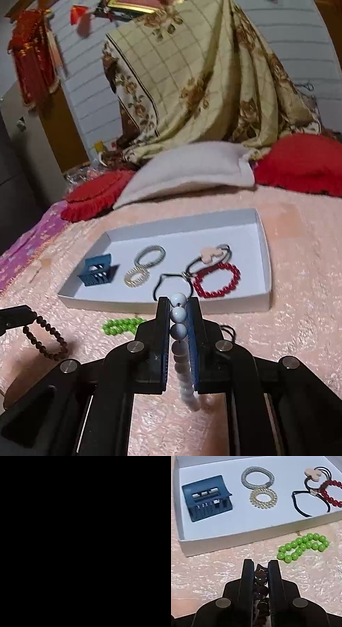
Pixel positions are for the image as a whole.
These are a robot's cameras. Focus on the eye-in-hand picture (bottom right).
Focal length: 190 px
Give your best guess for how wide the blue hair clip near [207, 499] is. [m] 0.063 meters
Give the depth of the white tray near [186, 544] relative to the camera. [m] 0.202 meters
